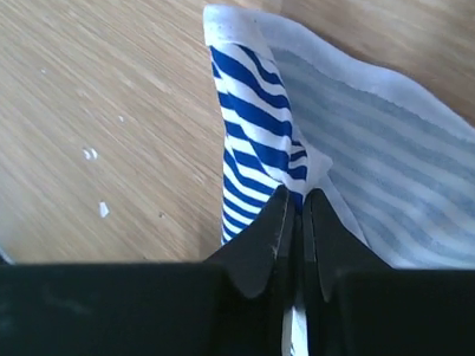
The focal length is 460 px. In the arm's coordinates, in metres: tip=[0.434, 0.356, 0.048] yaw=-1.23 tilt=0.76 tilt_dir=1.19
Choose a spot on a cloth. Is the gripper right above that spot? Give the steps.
Cloth: pixel (433, 194)
Going straight down, the gripper lands at: (341, 162)
Error right in the image ≈ 0.034 m
Error up in the image ≈ -0.002 m
Image right, in the arm's axes = (cos(yaw), sin(yaw)) = (cos(-1.23), sin(-1.23)) = (0.334, -0.942)
Image up, in the arm's axes = (-sin(yaw), cos(yaw)) = (0.942, 0.334)
Move = error right * image right + error up * image up = 0.034 * (0.334, -0.942) + (-0.002) * (0.942, 0.334) = (0.009, -0.033) m
Goal = tip + move = (0.434, 0.356) + (0.009, -0.033) = (0.443, 0.323) m
Length of the move = sqrt(0.009^2 + (-0.033)^2) = 0.034 m
Lined up (within 0.02 m)? 0.034 >= 0.02, so no
